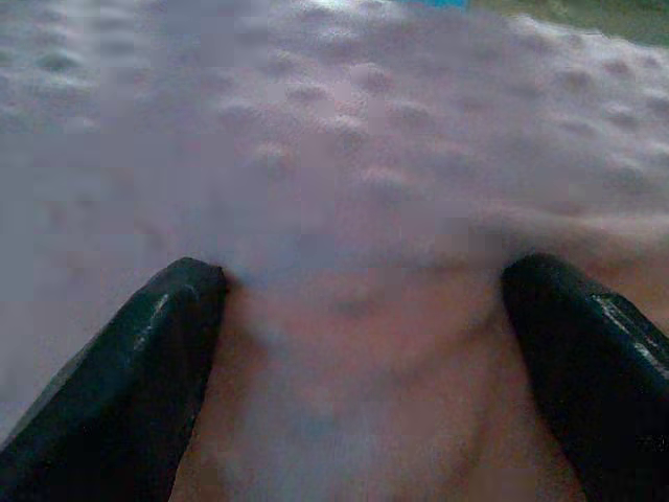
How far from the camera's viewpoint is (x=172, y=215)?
0.338ft

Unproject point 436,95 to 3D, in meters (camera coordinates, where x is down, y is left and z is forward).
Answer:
(-0.046, -0.031, 0.129)

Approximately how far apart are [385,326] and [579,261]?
48 mm

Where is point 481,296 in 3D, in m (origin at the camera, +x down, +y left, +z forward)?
(0.011, -0.033, 0.094)

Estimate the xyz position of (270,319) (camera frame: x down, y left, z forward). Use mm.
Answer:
(15, 14, 90)

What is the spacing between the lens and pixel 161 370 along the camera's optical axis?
6.7 centimetres

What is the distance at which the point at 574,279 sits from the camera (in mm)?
80

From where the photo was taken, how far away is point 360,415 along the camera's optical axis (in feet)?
0.26

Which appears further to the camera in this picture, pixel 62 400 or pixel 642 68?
pixel 642 68

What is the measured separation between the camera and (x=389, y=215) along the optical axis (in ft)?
0.32

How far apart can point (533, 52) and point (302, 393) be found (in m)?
0.14

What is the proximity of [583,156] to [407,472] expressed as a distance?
9.3cm

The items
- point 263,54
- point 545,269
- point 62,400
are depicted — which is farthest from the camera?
point 263,54

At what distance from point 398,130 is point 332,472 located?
0.08m

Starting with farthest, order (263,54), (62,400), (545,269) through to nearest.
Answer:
(263,54) > (545,269) > (62,400)

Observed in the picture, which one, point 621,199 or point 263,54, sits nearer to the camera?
point 621,199

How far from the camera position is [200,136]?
0.11 meters

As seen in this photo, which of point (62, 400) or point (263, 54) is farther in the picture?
point (263, 54)

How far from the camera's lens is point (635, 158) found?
116 millimetres

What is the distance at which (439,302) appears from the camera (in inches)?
3.62

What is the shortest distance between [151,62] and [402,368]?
118mm

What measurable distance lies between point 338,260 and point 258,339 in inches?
0.94

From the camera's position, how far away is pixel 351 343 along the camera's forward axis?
0.09 meters
